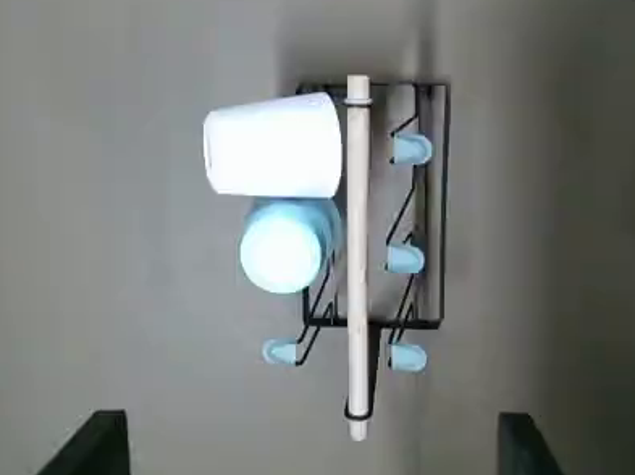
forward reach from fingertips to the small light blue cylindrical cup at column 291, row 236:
11 in
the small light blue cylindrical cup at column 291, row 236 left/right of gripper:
left
